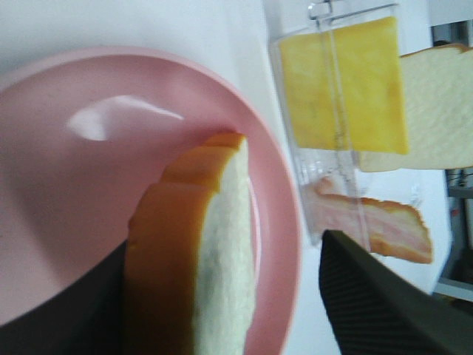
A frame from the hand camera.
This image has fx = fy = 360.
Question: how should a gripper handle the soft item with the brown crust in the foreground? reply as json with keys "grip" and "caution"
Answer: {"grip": "light pinch across the flat faces", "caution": "squeezing hard could squash or tear it"}

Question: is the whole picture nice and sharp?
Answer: no, it's fairly soft and blurry, especially the dark shapes along the bottom.

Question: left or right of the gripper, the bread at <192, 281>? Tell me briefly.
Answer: Left!

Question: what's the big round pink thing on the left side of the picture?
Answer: it looks like a pink plate or shallow dish.

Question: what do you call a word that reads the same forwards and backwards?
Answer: a palindrome

